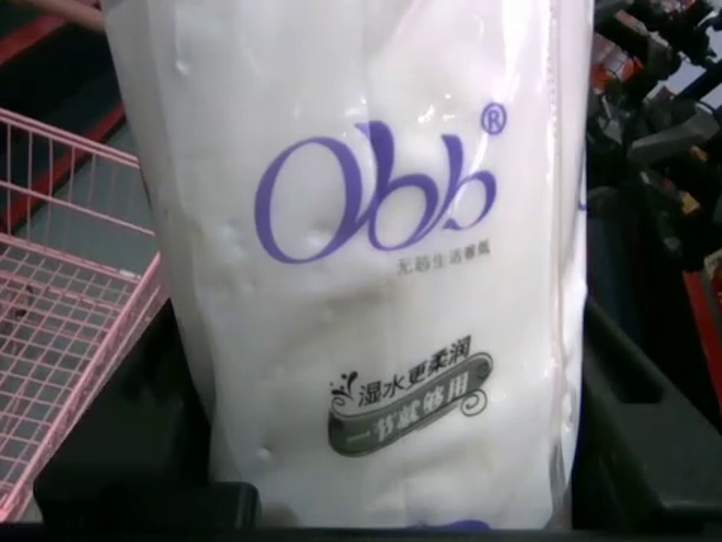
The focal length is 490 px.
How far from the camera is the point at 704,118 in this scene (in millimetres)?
815

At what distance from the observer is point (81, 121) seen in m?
1.364

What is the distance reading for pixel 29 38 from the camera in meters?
1.034

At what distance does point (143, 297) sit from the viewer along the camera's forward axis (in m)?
0.588

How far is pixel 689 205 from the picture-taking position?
3.199 ft

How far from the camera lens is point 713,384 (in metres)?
1.037

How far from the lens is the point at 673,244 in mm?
975
